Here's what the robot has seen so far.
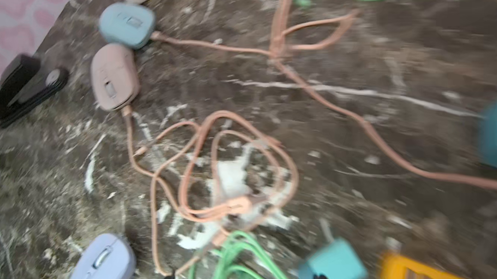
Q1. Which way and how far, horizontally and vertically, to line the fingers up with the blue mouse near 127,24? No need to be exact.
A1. 17 cm left and 4 cm up, then it's aligned.

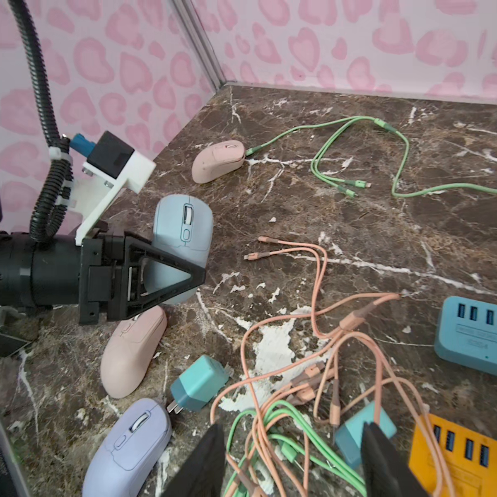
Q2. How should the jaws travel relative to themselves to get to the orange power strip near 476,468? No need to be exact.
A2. It needs 13 cm right, 13 cm down and 5 cm forward.

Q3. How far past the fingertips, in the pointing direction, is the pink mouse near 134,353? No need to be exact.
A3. Estimated 19 cm.

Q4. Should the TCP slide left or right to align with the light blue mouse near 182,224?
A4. My answer: left.

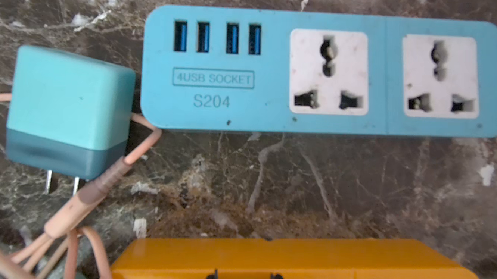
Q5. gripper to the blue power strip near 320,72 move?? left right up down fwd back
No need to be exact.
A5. Move 3 cm right, 6 cm up and 4 cm forward.

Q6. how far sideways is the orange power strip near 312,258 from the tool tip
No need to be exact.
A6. That's 3 cm right.

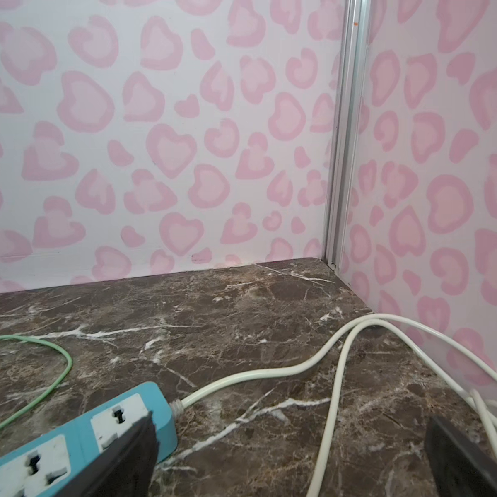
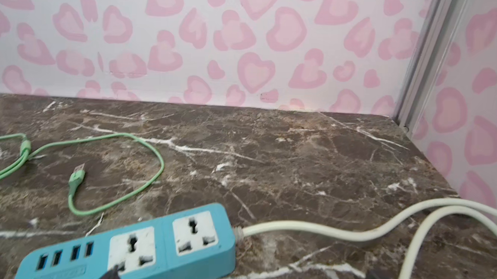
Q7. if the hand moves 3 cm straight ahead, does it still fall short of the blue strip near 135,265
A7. yes

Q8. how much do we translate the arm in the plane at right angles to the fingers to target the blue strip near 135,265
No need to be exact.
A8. Go 8 cm left and 9 cm down.

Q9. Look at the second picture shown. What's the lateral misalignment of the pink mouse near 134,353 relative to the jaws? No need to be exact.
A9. Probably 19 cm left.

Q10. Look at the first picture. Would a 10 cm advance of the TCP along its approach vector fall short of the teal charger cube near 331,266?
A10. no

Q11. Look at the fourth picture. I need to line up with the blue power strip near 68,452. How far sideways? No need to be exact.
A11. About 15 cm left, I think.

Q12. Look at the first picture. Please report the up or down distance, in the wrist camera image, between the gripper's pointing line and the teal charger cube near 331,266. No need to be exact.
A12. You need 9 cm down.

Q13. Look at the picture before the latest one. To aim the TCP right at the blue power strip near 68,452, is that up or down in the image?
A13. Go down.

